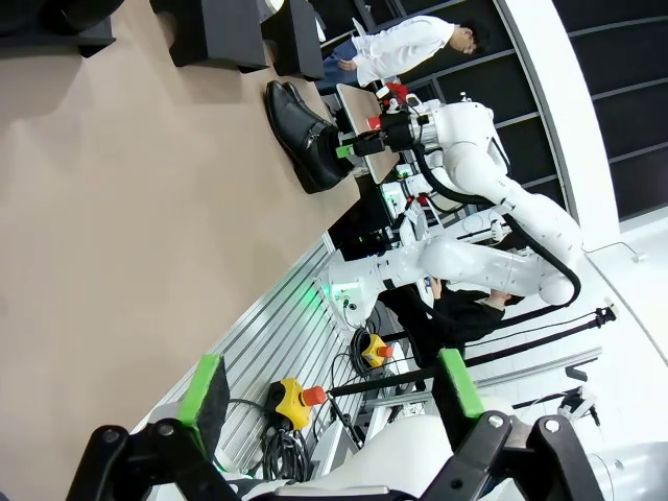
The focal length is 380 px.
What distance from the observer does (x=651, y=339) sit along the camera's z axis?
1819 mm

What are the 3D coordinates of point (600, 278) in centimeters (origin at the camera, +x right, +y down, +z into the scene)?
(250.6, 20.6, 292.3)

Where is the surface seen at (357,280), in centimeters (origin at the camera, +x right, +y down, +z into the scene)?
(6.9, 6.9, 107.5)

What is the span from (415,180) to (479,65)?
2.472 metres

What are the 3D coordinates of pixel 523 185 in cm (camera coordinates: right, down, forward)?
(216.4, -80.8, 388.5)

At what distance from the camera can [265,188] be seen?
0.676m

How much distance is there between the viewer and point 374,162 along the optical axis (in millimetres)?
2085

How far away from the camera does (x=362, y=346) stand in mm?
1159

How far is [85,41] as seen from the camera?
0.937 ft

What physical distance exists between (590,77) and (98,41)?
14.366 feet

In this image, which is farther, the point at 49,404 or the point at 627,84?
the point at 627,84

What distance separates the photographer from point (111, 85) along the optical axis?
378 mm

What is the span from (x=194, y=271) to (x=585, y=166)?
4192 millimetres

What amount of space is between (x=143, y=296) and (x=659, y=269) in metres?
3.721

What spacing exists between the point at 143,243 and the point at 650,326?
118.10 inches

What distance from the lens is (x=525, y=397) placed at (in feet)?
6.728

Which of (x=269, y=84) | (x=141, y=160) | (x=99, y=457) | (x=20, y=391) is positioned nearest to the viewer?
(x=99, y=457)

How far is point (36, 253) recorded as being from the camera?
26.0cm

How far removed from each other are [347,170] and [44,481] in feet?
2.621

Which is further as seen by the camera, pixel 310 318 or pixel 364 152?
pixel 310 318

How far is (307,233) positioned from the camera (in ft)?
2.542

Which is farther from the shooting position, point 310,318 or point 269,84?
point 310,318

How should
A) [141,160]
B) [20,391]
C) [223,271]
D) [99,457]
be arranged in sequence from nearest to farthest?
[99,457] → [20,391] → [141,160] → [223,271]
